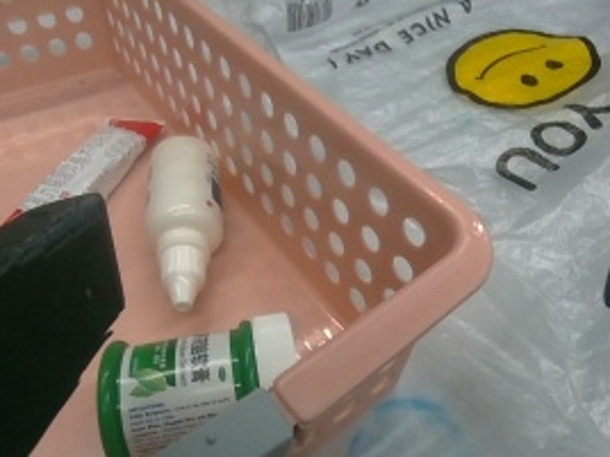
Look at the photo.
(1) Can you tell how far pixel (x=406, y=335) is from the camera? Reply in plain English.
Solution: Approximately 0.099m.
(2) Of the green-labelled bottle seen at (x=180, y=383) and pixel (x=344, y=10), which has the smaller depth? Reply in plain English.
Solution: I'd say the green-labelled bottle seen at (x=180, y=383).
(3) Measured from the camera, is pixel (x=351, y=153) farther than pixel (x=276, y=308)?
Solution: No
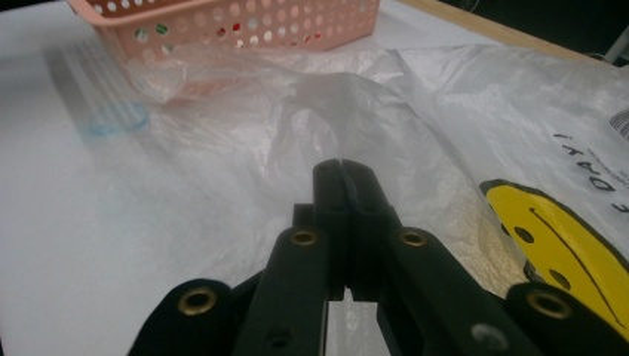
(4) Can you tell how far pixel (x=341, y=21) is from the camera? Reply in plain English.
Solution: Approximately 0.336m.
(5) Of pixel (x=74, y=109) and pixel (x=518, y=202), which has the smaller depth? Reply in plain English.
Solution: I'd say pixel (x=518, y=202).
